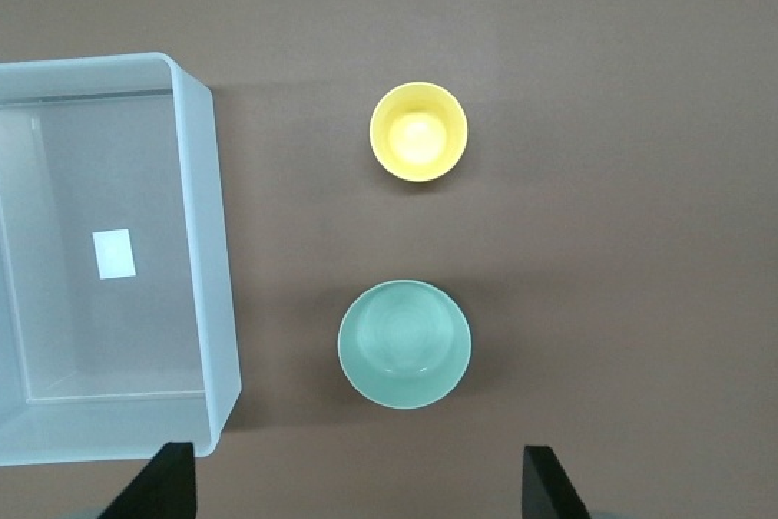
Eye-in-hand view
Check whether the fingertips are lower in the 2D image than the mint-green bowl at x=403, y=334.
Yes.
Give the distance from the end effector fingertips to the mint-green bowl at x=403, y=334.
About 38.2 centimetres.
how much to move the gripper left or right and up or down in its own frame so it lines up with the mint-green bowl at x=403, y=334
Right by 1.6 centimetres, down by 6.0 centimetres.
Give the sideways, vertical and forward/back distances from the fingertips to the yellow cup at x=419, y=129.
Right by 3.0 centimetres, up by 13.6 centimetres, forward by 35.6 centimetres.
